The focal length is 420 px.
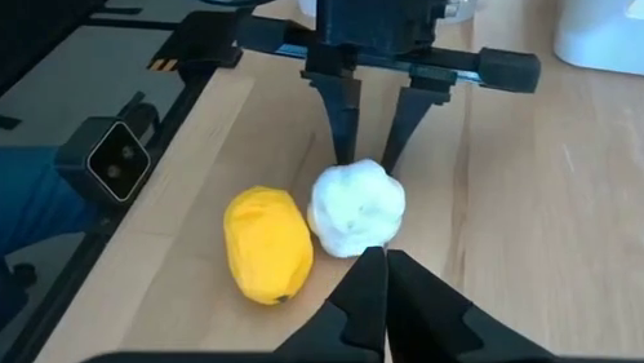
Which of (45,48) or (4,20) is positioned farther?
(45,48)

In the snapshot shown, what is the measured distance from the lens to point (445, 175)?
0.289 metres

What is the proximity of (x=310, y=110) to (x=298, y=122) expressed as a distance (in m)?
0.016

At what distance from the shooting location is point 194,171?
32.2 centimetres

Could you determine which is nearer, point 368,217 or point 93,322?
point 368,217

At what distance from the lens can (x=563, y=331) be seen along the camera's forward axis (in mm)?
212

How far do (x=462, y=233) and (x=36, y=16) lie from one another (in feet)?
8.222

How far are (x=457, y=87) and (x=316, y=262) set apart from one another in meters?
0.194

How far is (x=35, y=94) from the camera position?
1.908 meters

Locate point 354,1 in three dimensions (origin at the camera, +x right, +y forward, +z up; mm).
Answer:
(16, 200, 85)

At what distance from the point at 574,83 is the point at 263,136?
0.844ft

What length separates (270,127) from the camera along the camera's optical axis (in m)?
0.343

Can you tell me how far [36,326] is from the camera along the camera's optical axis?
0.254 metres

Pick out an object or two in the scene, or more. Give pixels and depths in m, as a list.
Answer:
- bulb (356, 207): 0.228 m

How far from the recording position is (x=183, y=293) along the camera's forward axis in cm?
25.7

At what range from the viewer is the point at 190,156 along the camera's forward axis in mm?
332

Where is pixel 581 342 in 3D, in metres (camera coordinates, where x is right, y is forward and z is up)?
(0.136, 0.207, -0.085)

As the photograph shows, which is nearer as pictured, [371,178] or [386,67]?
[371,178]
